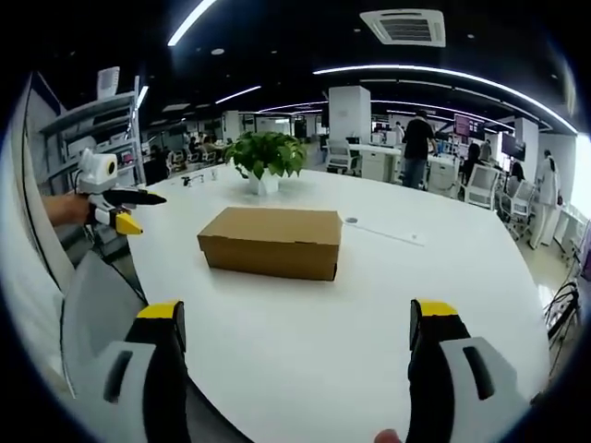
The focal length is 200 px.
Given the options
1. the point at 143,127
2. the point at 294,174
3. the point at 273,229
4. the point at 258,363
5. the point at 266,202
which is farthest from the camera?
the point at 143,127

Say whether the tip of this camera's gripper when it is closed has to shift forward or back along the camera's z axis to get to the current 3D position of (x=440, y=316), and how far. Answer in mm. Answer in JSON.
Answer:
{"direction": "back", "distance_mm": 55}

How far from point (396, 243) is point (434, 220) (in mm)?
274

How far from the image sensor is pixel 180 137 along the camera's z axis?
17.569ft

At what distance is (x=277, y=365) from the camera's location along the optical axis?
0.713 ft

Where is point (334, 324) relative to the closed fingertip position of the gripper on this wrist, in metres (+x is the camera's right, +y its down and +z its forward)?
(0.052, 0.120, 0.154)

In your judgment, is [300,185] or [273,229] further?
[300,185]

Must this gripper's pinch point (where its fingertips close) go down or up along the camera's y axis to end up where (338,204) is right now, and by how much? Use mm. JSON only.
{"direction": "up", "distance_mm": 110}

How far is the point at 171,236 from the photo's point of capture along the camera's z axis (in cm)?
55.5

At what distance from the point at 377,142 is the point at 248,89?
4.104 m

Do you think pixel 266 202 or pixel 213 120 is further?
pixel 213 120

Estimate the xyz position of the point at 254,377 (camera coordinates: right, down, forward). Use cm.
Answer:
(-5.8, 21.9, 19.7)

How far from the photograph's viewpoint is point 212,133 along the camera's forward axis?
592.9 centimetres

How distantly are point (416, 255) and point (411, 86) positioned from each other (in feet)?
19.098

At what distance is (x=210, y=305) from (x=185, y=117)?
710.1 cm

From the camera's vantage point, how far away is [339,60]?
3044mm

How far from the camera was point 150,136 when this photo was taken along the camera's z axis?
4654 millimetres

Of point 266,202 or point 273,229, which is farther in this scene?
point 266,202

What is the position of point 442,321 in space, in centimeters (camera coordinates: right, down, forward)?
(7.4, 5.3, 6.7)

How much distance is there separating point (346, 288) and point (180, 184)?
1.374 m

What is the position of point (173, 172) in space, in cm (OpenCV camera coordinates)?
(-353.0, -132.5, 466.9)

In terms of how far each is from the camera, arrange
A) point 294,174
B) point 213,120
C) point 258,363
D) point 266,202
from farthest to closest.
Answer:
point 213,120
point 294,174
point 266,202
point 258,363

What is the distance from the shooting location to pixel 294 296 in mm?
344

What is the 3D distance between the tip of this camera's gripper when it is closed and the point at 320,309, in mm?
215

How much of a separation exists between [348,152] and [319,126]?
9.893 feet

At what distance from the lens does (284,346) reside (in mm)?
247

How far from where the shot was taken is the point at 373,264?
41.5 cm
